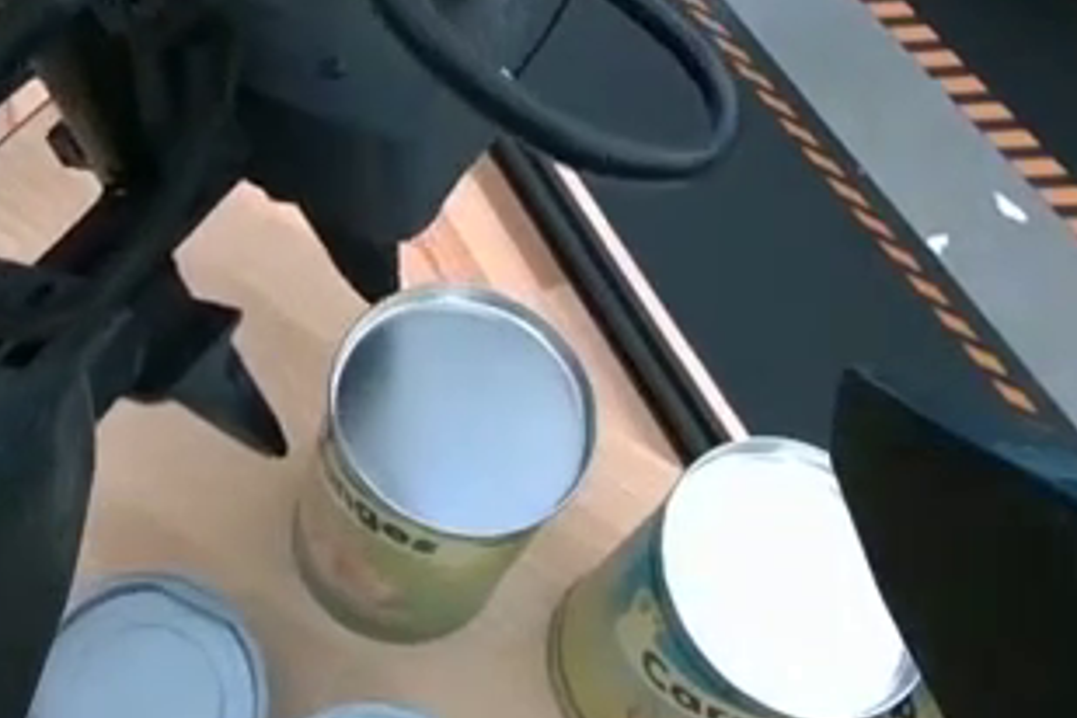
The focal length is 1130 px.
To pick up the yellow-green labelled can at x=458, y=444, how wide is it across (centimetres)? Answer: around 6.0 cm
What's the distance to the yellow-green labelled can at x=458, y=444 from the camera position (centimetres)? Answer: around 27.7 cm
